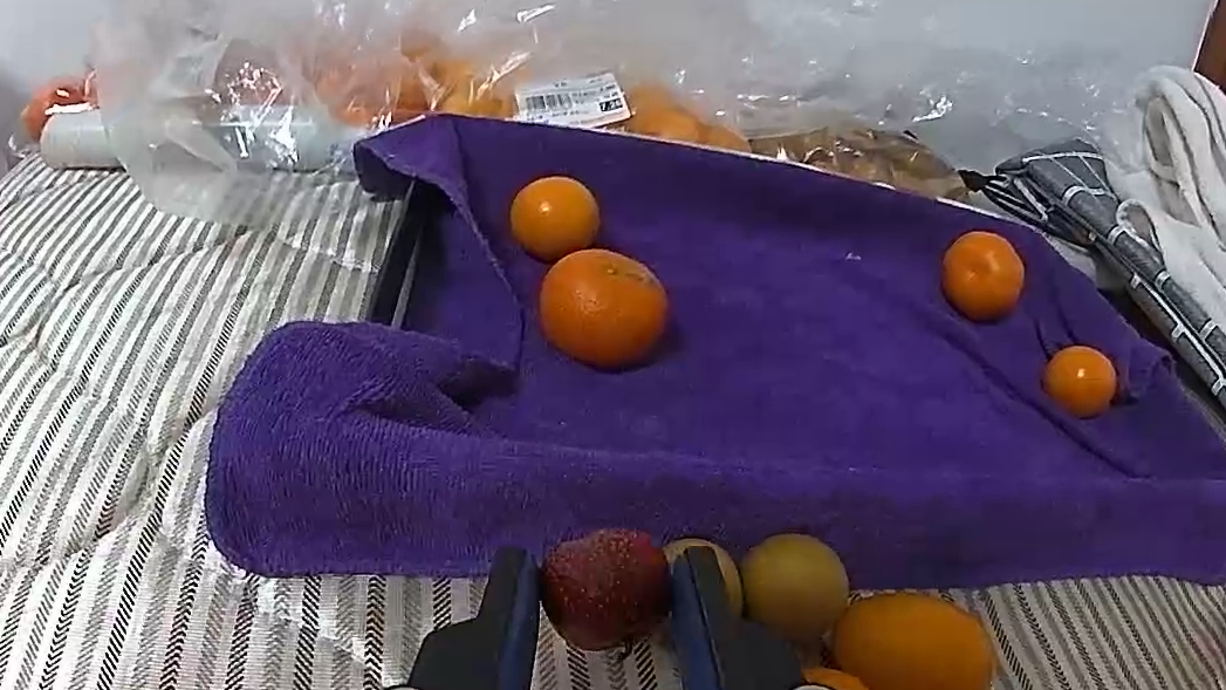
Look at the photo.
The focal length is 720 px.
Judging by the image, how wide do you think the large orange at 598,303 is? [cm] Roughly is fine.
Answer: 4 centimeters
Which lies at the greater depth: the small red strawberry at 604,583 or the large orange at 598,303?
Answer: The large orange
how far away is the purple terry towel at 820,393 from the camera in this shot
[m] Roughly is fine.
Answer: 0.25 meters
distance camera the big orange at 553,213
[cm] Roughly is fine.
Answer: 27 centimeters
